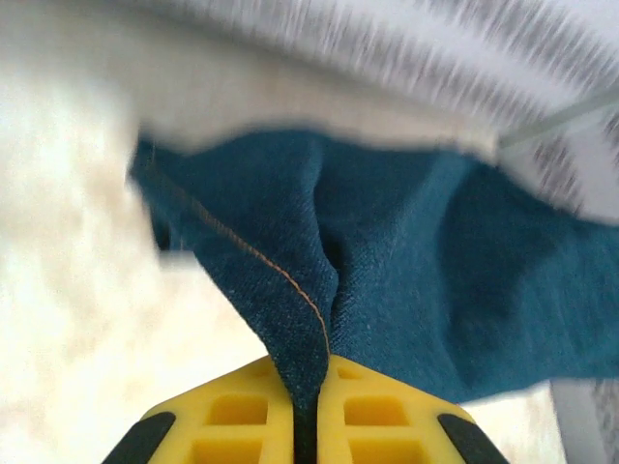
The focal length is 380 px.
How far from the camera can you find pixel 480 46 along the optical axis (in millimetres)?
548

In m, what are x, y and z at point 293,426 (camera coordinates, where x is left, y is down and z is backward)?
(0.002, 0.033, -0.064)

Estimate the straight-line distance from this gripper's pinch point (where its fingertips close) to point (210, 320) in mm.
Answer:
326

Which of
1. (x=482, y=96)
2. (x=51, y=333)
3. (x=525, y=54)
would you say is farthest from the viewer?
(x=482, y=96)

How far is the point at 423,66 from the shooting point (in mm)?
580

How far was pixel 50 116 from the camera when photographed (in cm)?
36.3

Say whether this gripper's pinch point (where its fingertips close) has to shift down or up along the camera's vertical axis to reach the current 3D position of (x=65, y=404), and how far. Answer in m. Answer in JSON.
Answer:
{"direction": "down", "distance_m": 0.108}

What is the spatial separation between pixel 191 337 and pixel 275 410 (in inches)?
13.63

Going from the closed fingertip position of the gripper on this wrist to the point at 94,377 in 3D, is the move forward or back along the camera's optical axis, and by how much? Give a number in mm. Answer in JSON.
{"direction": "forward", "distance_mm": 238}

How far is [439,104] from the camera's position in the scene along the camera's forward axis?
0.696m

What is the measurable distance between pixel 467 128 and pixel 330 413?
0.823 metres

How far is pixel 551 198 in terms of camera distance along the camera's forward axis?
78.3 centimetres

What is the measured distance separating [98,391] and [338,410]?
34.2 centimetres

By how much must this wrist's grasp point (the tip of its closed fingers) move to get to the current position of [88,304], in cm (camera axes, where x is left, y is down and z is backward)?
(19.6, 2.8, -25.0)

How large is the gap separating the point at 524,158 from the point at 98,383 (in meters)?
0.888

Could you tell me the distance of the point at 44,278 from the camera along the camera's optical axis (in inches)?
13.00

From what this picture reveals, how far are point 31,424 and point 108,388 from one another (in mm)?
58

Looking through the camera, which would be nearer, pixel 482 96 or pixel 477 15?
pixel 477 15

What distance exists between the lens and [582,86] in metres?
0.676

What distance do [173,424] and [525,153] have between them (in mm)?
948

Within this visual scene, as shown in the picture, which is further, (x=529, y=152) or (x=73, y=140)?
(x=529, y=152)

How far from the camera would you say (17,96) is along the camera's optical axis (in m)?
0.351

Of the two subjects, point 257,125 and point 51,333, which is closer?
point 51,333

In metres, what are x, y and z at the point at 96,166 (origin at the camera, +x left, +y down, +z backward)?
(0.205, -0.068, -0.374)

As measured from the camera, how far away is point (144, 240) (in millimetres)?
383

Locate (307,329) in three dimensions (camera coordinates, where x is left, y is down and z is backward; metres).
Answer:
(-0.001, 0.019, -0.079)

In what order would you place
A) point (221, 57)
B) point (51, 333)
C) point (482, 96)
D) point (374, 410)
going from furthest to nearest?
point (482, 96) → point (221, 57) → point (51, 333) → point (374, 410)
